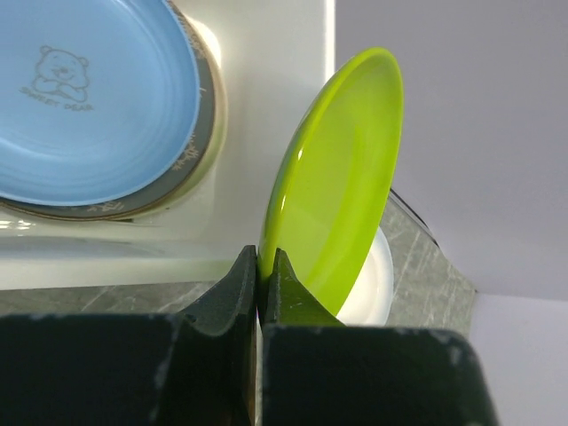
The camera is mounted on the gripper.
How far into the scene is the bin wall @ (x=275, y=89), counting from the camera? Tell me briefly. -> Looks like 12.7 in.
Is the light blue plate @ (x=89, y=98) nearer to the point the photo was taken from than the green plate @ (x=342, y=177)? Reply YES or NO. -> NO.
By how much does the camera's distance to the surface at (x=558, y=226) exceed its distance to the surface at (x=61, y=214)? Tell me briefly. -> 12.8 in behind.
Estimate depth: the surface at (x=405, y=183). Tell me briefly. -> About 24.1 in.
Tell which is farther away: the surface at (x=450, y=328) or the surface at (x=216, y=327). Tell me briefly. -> The surface at (x=450, y=328) sits farther back.
